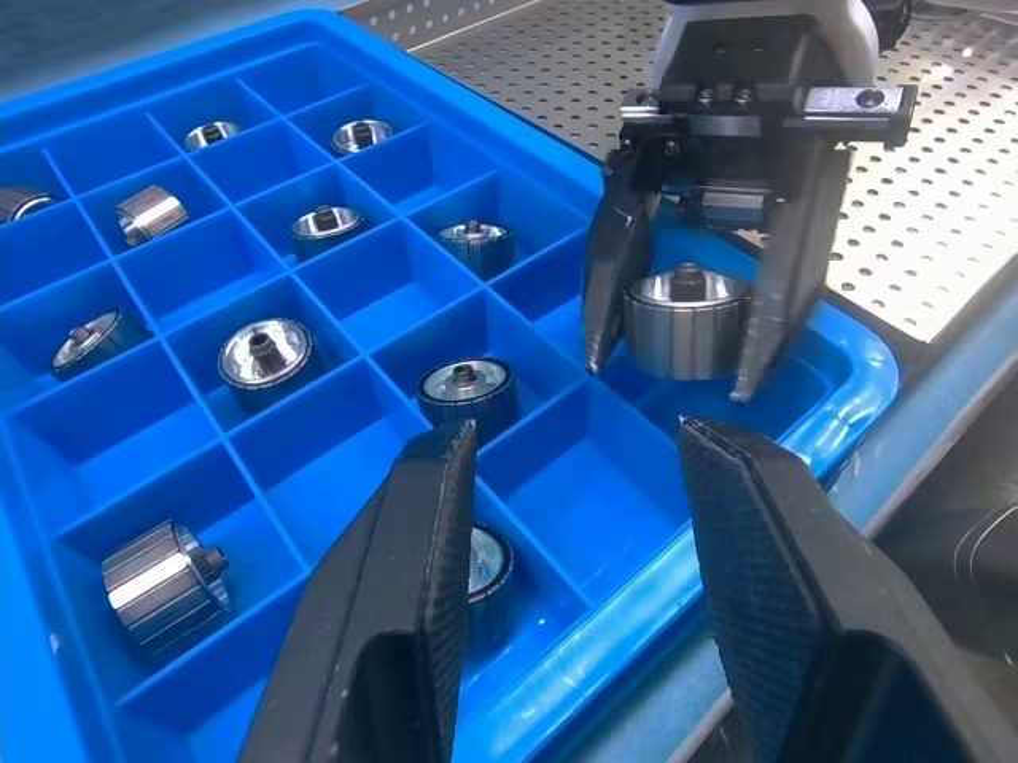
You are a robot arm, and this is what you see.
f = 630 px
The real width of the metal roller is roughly 0.032m.
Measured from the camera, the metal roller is 0.163m away.
